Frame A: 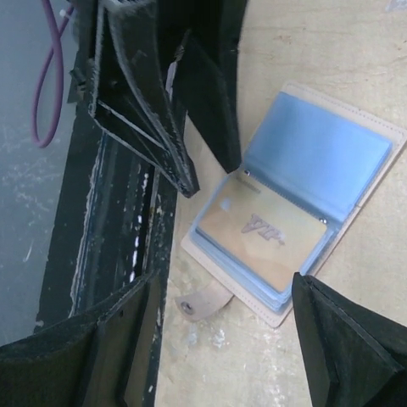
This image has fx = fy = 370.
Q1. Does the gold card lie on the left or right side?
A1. right

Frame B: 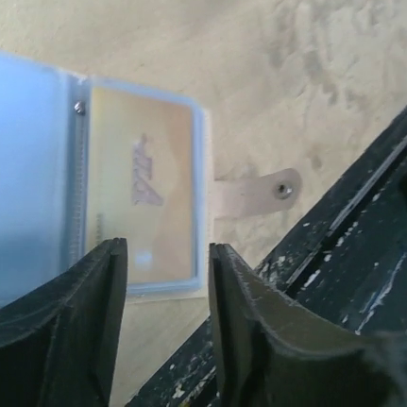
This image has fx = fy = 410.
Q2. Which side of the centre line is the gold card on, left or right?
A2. left

